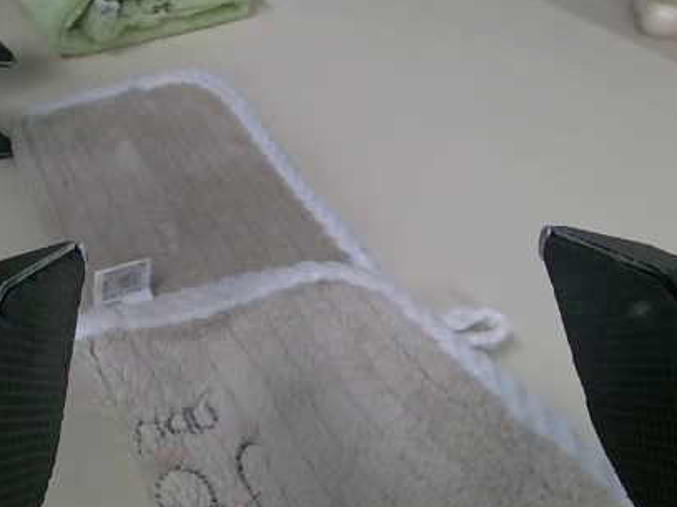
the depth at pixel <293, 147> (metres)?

Approximately 0.356 m.

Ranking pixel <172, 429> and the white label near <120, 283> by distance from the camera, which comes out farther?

It's the white label near <120, 283>.

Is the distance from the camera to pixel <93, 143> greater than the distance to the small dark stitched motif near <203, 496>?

Yes

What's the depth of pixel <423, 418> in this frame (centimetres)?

Maybe 23.4 cm.

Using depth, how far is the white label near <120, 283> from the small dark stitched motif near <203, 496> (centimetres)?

Best guess: 9.9 cm.

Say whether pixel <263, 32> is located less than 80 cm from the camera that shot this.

Yes

